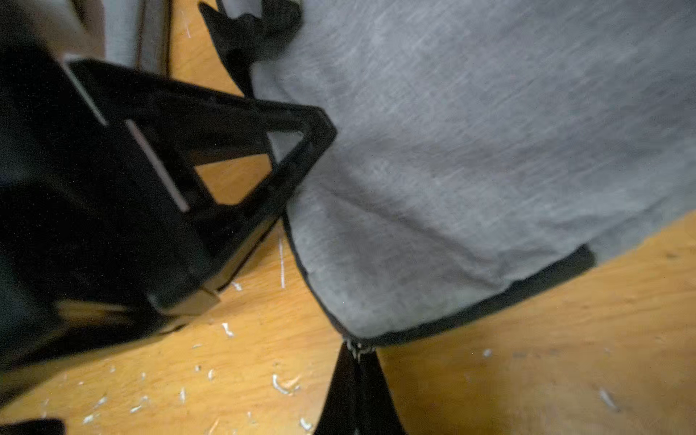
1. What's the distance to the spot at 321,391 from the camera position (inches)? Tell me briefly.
The spot at 321,391 sits about 4.4 inches away.
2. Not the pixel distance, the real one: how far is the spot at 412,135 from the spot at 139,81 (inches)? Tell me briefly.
About 3.6 inches apart.
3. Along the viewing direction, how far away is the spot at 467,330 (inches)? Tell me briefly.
3.8 inches, roughly.
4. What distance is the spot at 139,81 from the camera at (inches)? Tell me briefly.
About 2.9 inches from the camera.
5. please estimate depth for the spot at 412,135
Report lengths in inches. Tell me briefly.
It's roughly 3.8 inches from the lens.
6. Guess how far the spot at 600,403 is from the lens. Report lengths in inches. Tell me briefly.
About 3.1 inches from the camera.
